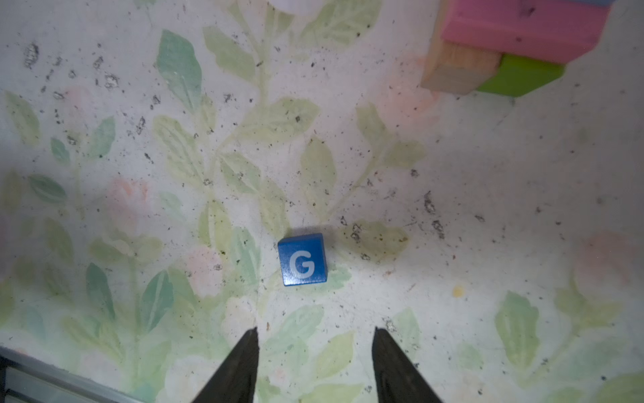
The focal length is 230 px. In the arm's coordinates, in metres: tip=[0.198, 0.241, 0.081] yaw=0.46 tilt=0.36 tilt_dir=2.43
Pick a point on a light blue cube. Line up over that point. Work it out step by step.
Light blue cube: pixel (303, 259)
Going straight down, the gripper lands at: (326, 281)
Error right in the picture ≈ -0.016 m
Error up in the picture ≈ 0.013 m
Picture right, in the arm's axes = (cos(yaw), sin(yaw)) = (cos(0.46), sin(0.46)) = (0.896, 0.444)
Picture up, in the arm's axes = (-sin(yaw), cos(yaw)) = (-0.444, 0.896)
Move = error right × picture right + error up × picture up = -0.016 × (0.896, 0.444) + 0.013 × (-0.444, 0.896) = (-0.020, 0.005) m
Goal = tip + move = (0.198, 0.241) + (-0.020, 0.005) = (0.178, 0.246) m
Length of the move = √((-0.020)² + 0.005²) = 0.021 m
Lined up before moving (within 0.02 m)? 0.021 ≥ 0.02, so no
